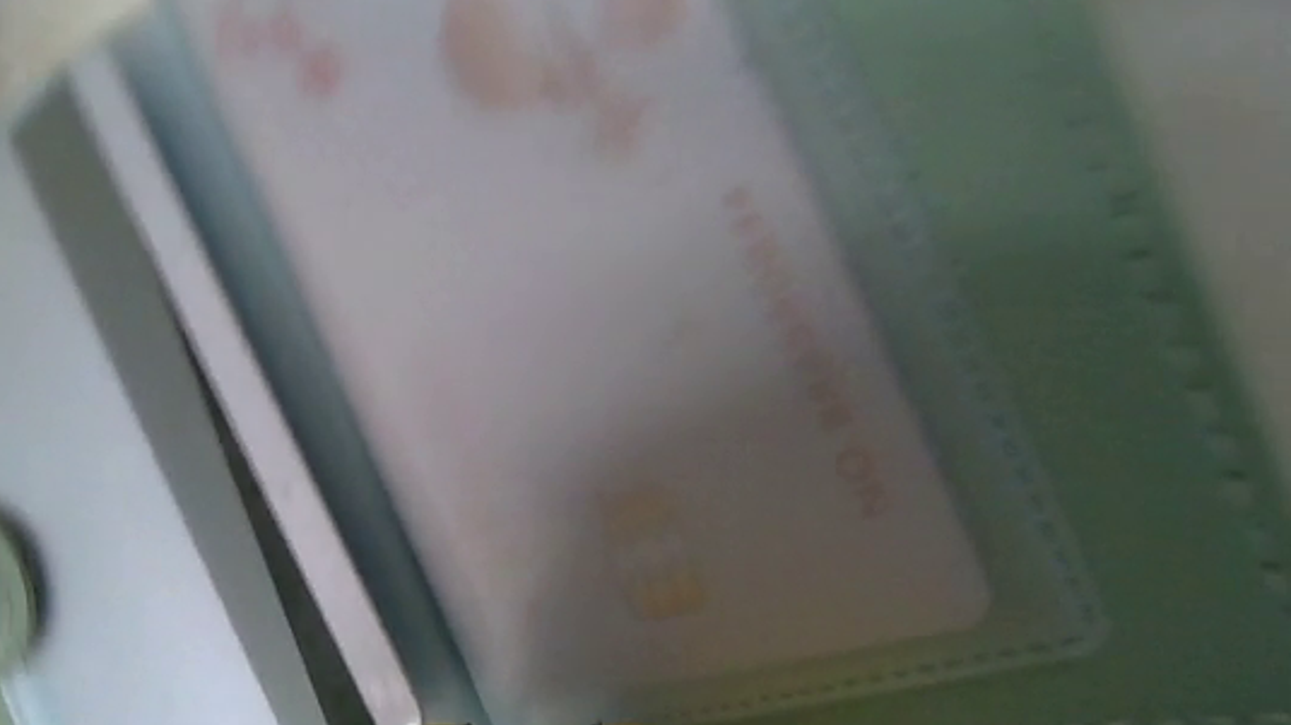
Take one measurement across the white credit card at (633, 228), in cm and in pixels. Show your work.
True size ≈ 5.1 cm
Endpoints: (335, 363), (796, 156)
Apparent size = sqrt((796 - 335)^2 + (363 - 156)^2) = 505 px
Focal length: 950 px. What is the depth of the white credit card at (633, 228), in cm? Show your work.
Distance = focal length * true size / apparent size = 950 * 5.1 / 505 = 9.6 cm
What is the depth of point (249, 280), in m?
0.105
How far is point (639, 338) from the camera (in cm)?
9.1
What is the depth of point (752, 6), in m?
0.085
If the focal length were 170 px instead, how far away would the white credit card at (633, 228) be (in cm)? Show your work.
Distance = focal length * true size / apparent size = 170 * 5.1 / 505 = 1.7 cm
